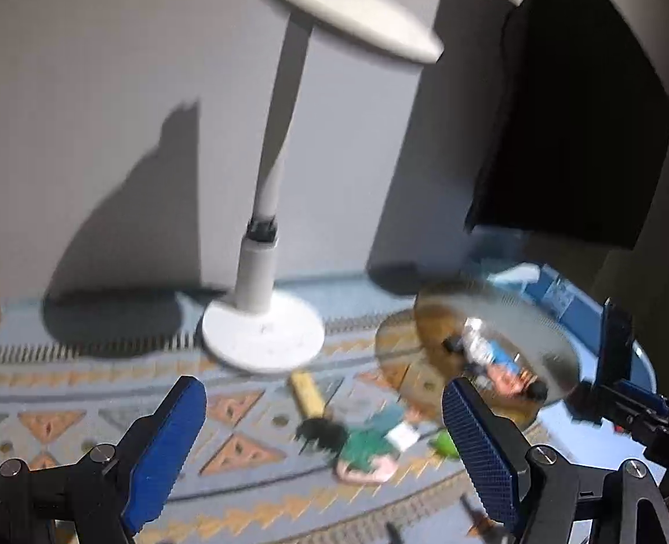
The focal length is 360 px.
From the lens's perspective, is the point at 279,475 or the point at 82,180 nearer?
the point at 279,475

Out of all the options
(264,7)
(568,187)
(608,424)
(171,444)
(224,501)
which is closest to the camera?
(171,444)

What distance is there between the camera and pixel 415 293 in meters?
0.619

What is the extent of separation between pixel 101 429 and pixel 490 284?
585mm

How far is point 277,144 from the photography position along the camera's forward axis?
1.174 ft

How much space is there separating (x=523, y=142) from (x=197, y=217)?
18.64 inches

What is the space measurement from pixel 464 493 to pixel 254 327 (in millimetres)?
313

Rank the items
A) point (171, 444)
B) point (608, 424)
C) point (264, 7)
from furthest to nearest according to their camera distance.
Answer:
point (608, 424)
point (264, 7)
point (171, 444)

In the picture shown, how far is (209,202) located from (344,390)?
28.6 cm

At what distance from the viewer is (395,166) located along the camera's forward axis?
517mm

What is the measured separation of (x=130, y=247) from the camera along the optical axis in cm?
41.3

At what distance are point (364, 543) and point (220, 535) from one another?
122 mm

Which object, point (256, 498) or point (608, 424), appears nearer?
point (256, 498)

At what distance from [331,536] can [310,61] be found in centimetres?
50.4

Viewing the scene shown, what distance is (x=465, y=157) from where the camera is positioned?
1.846ft

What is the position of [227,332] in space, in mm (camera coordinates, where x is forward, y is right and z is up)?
(412, -129, -73)

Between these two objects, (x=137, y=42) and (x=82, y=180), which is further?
(x=82, y=180)

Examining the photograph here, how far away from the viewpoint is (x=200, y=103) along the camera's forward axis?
1.184 feet

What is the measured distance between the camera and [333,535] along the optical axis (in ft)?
0.794

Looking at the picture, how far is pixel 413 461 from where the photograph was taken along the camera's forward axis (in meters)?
0.326

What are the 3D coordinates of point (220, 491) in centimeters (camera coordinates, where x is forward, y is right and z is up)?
(25.6, -9.8, -19.0)

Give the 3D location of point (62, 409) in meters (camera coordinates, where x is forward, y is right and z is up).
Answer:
(0.266, -0.278, -0.139)

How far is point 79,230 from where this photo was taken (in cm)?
36.7
